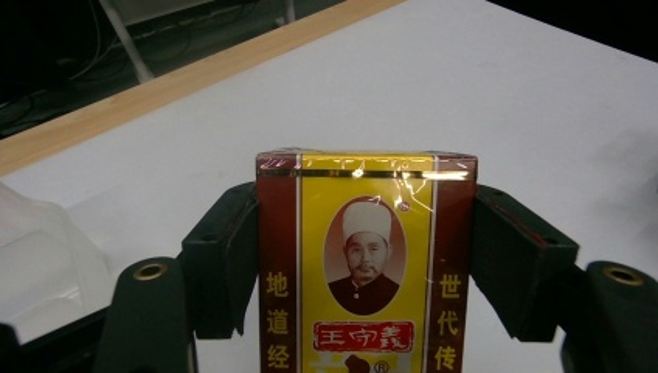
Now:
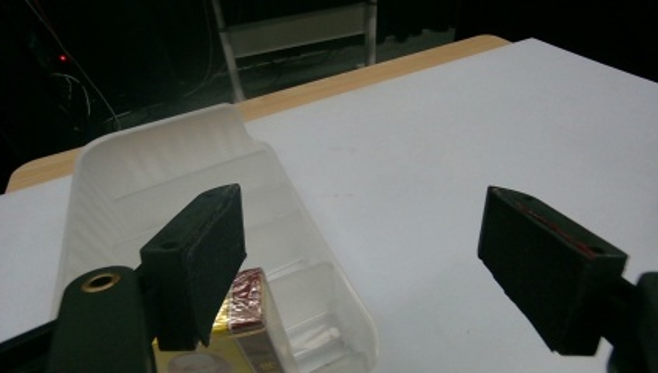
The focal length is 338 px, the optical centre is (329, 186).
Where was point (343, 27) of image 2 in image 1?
out of view
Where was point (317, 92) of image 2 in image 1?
[184, 83]
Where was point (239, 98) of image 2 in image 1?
[144, 75]
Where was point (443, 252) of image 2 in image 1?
hidden
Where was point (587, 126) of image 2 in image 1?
[507, 102]
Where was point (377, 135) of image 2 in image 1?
[254, 145]
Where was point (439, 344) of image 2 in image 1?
out of view
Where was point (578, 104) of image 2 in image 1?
[497, 72]
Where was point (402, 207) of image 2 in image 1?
hidden
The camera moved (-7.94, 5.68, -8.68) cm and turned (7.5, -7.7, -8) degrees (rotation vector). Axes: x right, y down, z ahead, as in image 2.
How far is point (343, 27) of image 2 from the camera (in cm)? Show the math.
Same point in image 1: out of view, so can't triangulate
Depth ≈ 158.5 cm
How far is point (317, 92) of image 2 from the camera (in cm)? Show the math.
Same point in image 1: (184, 83)
Lens distortion: small
Corrected for the turn = (184, 83) rotated by (-7.5, 7.7, 8) degrees = (250, 118)
Disparity in x = 250 - 317 = -67 px
Pixels from centre = 250 - 329 = -79 px
Depth = (focal length · move right - pixels from centre · move ahead) / disparity = (338 · (-7.94) - (-79) · (-8.68)) / (-67) = (-2683.72 - 685.72) / (-67) = -3369.44 / (-67) = 50.3 cm
